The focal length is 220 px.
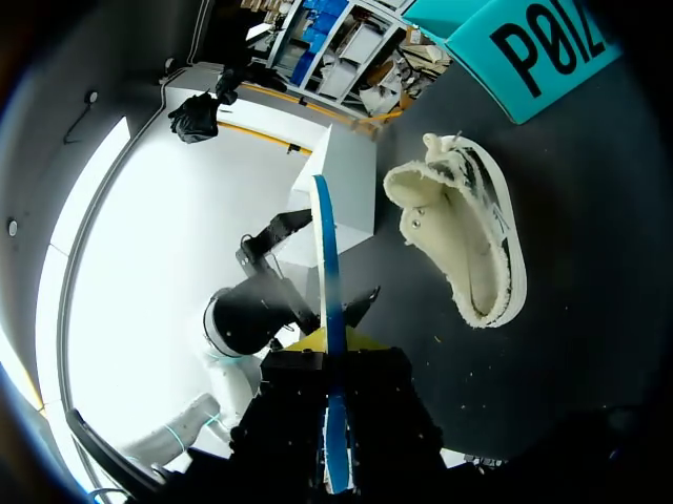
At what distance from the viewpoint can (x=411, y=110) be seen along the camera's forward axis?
17.48 inches

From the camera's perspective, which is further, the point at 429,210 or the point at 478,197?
the point at 429,210

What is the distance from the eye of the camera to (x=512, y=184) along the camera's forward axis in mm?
199

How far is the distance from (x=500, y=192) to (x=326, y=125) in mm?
2225

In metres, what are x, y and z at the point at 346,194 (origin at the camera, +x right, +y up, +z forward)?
(0.018, 0.119, 0.471)

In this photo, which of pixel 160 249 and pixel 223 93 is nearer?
pixel 160 249

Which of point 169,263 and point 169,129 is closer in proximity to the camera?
point 169,263

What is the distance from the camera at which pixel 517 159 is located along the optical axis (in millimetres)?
192

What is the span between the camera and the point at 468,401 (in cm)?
17.6

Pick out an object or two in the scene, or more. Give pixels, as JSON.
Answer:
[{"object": "blue-edged insole", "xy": [328, 305]}, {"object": "black table", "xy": [589, 210]}]

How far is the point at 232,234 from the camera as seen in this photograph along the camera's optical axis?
152.0 centimetres

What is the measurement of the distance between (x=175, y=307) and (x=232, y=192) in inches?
38.57

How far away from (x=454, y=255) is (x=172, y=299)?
1.666m

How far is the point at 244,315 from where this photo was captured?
0.202 metres

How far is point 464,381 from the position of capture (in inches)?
7.64

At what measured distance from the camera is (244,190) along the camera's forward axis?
63.74 inches

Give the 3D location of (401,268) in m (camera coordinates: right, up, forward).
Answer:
(0.106, -0.032, 0.365)

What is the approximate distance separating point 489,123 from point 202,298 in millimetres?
1689
